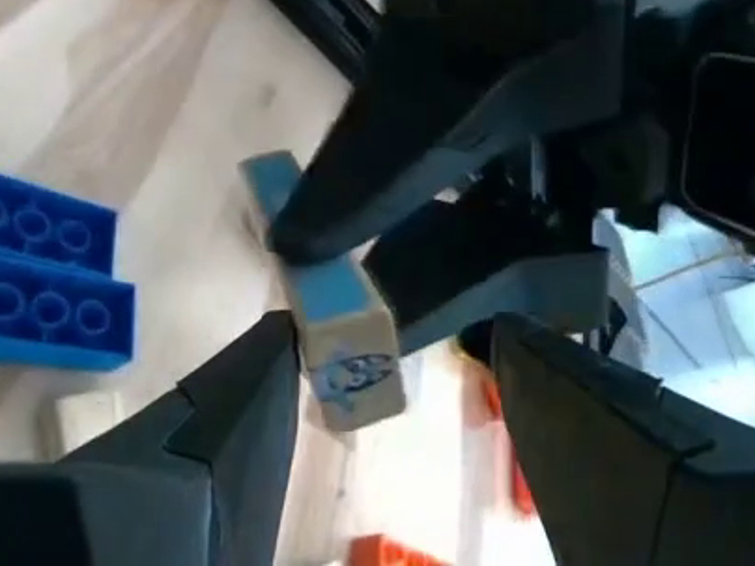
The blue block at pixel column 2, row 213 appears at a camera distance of 21.9 cm.
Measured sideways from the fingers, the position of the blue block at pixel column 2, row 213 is 13.6 cm to the left.
